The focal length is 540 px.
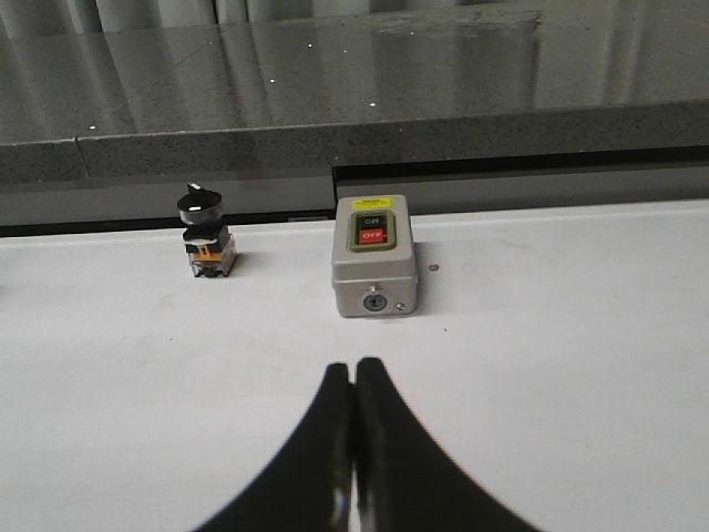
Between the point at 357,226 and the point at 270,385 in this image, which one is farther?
the point at 357,226

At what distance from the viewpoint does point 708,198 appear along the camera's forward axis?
1.651ft

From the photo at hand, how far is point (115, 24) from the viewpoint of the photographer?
103.5 cm

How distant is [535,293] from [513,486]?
0.17 m

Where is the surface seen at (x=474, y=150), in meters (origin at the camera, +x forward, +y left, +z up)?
(0.472, -0.107, 0.089)

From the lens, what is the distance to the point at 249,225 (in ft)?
1.73

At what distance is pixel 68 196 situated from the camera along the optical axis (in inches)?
20.67

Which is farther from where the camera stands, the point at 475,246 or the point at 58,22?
the point at 58,22

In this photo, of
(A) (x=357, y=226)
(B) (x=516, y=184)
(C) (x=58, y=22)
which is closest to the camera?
(A) (x=357, y=226)

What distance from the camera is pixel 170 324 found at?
1.331 ft

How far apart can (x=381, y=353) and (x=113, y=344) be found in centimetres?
19.1

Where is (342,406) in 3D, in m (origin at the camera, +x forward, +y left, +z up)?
(0.091, 0.001, -0.025)

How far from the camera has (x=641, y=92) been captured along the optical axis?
1.556 feet

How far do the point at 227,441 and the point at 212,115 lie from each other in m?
0.32

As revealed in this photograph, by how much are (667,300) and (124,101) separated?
1.751 ft

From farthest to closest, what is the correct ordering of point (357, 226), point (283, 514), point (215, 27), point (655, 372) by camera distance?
point (215, 27) → point (357, 226) → point (655, 372) → point (283, 514)

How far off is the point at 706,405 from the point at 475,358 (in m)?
0.13

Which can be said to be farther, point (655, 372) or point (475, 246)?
point (475, 246)

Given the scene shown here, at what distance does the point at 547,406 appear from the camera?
1.028ft

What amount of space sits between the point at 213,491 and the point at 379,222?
8.31 inches

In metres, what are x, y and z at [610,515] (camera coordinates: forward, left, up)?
(0.256, -0.121, -0.122)

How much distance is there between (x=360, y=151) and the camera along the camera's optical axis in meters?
0.48

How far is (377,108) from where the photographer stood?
1.638 feet
